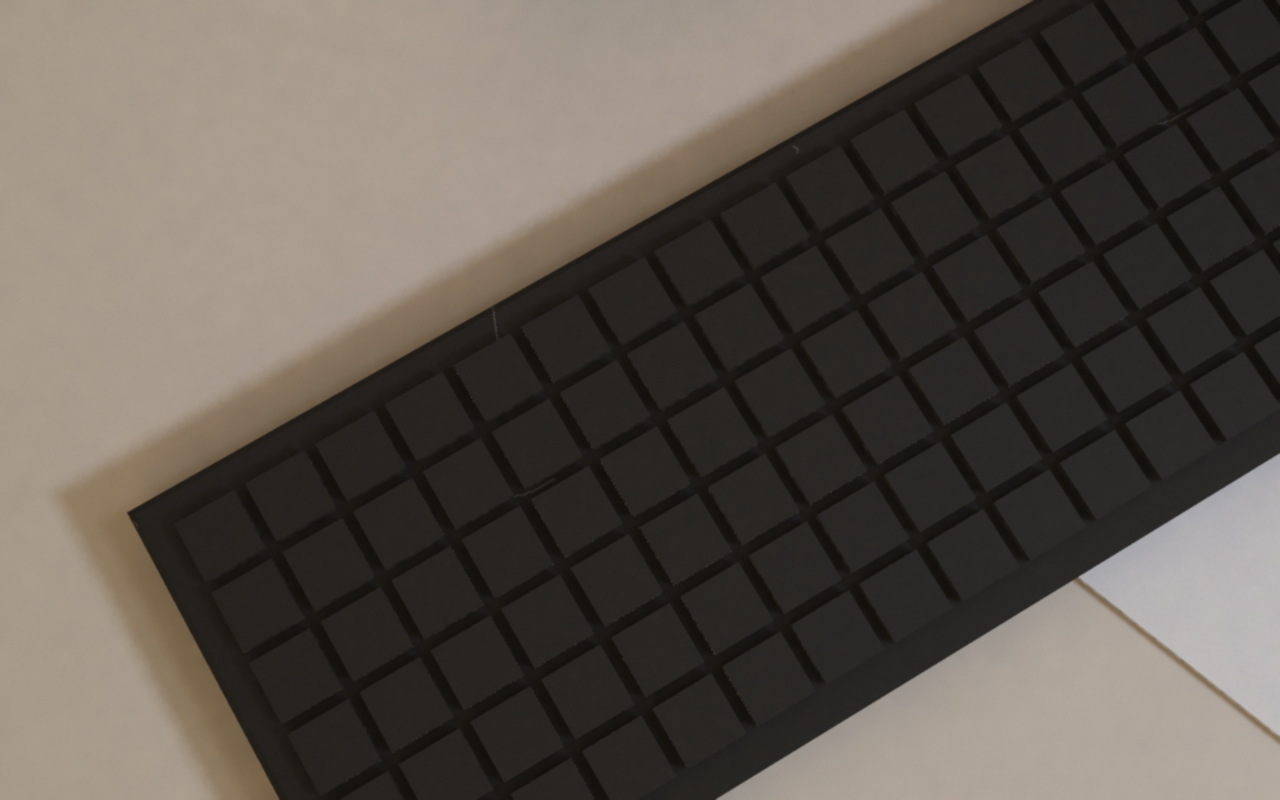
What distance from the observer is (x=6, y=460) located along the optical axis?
391 mm

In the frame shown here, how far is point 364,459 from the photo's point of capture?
37.3 centimetres

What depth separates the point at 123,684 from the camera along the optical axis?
38.1 centimetres

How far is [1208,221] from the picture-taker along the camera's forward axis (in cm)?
38.6

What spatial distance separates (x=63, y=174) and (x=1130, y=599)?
0.294 m

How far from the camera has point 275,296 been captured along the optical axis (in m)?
0.400

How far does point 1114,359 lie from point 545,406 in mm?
139

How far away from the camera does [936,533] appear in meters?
0.374

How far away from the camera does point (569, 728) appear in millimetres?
361

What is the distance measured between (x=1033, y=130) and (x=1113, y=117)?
0.021 metres

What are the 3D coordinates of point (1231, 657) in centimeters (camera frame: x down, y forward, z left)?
(6.3, 38.2, -14.6)

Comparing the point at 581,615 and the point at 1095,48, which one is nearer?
the point at 581,615

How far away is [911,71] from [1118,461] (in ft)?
0.366

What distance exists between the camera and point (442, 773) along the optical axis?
1.178 ft

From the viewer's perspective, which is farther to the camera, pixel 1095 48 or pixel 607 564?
pixel 1095 48

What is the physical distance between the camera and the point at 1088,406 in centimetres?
37.7

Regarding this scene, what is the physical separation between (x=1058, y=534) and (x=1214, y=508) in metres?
0.048

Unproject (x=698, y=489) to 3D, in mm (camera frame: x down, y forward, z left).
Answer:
(22, 375, -14)

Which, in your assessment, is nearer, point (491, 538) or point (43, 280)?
point (491, 538)

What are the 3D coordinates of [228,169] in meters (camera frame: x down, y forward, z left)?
(-0.060, 0.407, 0.108)

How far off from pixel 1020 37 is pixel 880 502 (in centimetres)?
12.7
